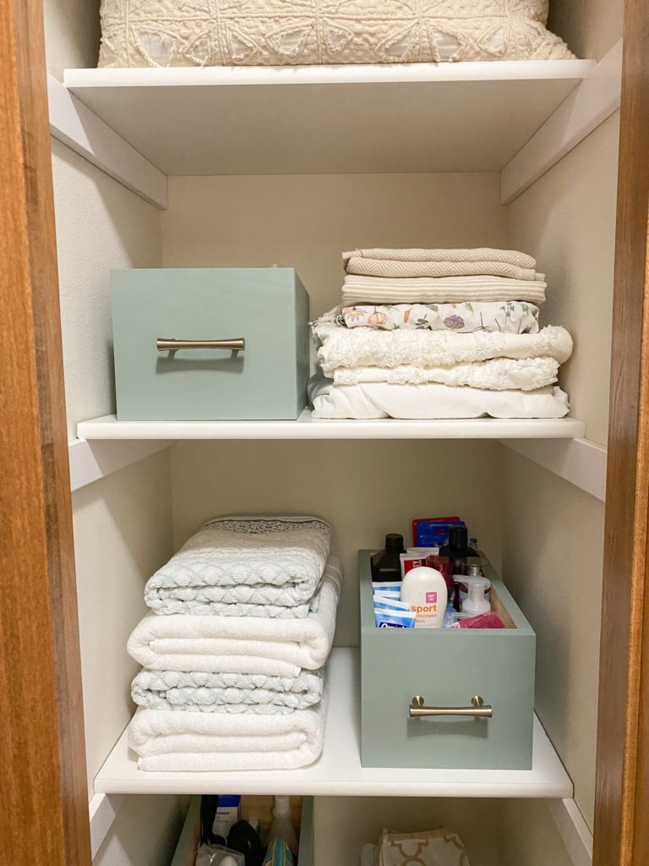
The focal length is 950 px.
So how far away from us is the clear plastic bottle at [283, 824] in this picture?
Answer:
1.533 meters.
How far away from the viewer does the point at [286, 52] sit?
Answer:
1.100 meters.
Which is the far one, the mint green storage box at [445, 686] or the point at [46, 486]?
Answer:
The mint green storage box at [445, 686].
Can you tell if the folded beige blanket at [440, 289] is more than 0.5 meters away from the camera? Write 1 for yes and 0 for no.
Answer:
1
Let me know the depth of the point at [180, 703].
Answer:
1.211 meters.
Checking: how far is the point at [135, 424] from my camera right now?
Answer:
1.165 meters.
